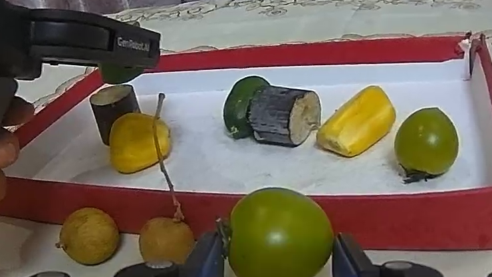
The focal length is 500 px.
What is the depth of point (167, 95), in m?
0.422
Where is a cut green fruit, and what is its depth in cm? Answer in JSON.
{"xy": [234, 112], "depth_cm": 32.6}
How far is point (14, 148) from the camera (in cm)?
20.5
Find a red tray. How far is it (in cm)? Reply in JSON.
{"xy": [411, 215], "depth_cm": 20.2}
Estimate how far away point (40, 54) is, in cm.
18.8
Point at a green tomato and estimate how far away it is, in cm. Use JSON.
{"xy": [278, 230], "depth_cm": 13.7}
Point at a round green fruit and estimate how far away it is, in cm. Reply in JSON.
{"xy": [426, 140], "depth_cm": 24.9}
